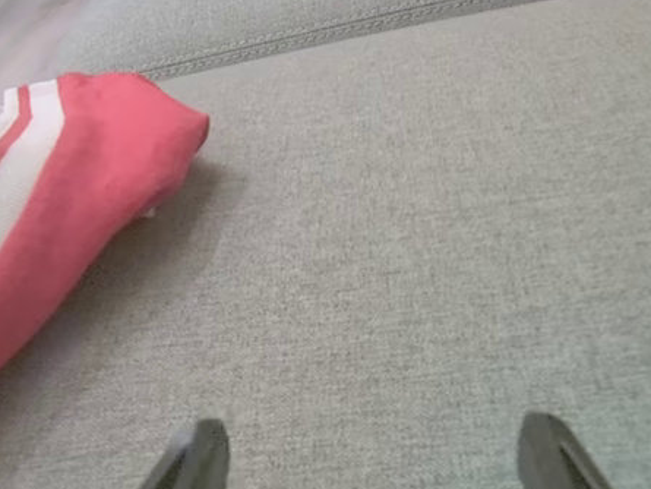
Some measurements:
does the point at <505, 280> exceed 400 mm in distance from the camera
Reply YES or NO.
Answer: NO
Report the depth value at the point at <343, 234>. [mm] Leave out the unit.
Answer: 195
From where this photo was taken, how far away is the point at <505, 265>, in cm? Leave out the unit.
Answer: 17.1
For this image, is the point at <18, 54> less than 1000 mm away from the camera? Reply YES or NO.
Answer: NO
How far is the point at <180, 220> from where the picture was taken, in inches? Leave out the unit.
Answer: 8.6
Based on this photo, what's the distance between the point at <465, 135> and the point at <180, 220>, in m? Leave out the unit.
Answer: 0.089
